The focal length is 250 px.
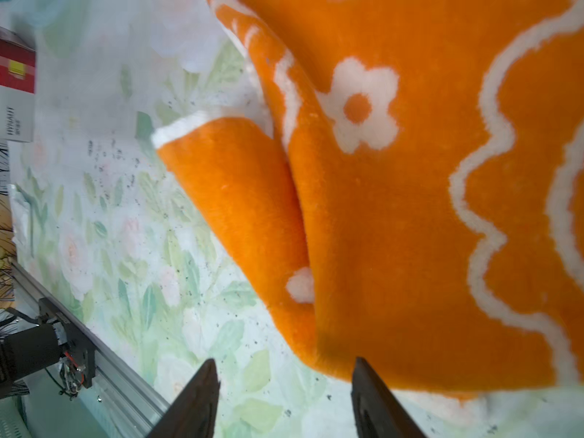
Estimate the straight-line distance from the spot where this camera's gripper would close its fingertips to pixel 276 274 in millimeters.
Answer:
39

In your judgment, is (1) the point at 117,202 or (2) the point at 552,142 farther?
(1) the point at 117,202

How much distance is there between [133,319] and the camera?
0.278 meters

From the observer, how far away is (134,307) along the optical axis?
0.275 meters

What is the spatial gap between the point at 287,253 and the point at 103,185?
0.956ft

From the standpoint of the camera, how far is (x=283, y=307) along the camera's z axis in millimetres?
119

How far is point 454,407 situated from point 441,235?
84 mm

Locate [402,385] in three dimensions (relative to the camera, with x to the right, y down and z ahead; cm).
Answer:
(4.8, 6.8, 10.5)

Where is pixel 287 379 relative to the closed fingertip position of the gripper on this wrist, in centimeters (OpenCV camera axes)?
(0.0, 5.4, 8.2)

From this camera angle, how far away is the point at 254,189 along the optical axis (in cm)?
11.2

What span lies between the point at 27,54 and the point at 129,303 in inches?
14.96

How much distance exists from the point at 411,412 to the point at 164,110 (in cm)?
28.1

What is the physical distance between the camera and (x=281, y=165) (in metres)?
0.121

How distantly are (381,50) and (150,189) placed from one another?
8.87 inches

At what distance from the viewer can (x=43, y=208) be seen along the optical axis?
1.310 ft

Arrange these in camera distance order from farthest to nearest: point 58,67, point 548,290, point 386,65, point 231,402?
1. point 58,67
2. point 231,402
3. point 386,65
4. point 548,290

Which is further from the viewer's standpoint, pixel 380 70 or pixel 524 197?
pixel 380 70

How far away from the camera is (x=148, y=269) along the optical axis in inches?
10.04

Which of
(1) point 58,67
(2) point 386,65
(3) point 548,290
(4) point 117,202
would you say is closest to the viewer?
(3) point 548,290

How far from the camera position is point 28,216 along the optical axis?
0.432 metres

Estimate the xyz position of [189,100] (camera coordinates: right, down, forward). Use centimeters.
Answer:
(-8.6, -9.1, 20.6)

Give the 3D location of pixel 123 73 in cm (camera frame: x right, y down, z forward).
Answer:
(-17.2, -13.8, 25.2)

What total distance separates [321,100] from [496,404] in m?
0.169

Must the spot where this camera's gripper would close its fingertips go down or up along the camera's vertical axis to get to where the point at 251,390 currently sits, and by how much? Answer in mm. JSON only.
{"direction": "down", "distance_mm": 75}

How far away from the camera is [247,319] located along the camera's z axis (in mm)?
189

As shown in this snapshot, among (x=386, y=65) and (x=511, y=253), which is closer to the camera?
(x=511, y=253)

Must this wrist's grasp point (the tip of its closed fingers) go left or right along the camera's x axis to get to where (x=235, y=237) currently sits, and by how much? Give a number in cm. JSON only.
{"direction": "left", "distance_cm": 2.3}
